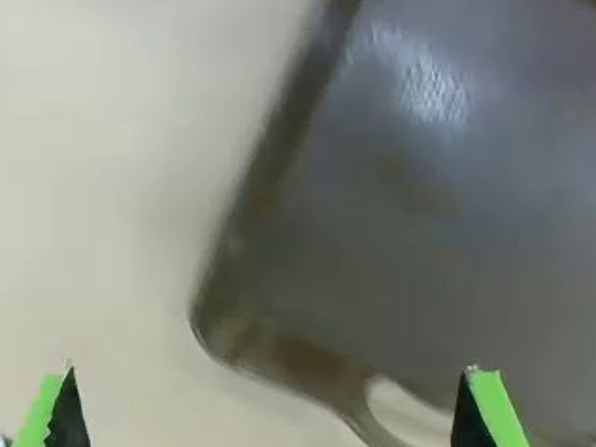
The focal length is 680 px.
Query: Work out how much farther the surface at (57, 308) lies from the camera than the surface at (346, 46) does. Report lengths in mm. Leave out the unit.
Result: 49
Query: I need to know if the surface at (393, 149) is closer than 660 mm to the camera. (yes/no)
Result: Yes.
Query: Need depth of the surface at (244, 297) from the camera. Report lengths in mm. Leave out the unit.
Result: 334
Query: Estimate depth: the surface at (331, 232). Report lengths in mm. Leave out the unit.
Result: 324
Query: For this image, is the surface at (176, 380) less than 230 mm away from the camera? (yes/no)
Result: No.
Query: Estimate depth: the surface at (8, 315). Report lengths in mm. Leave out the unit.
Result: 346
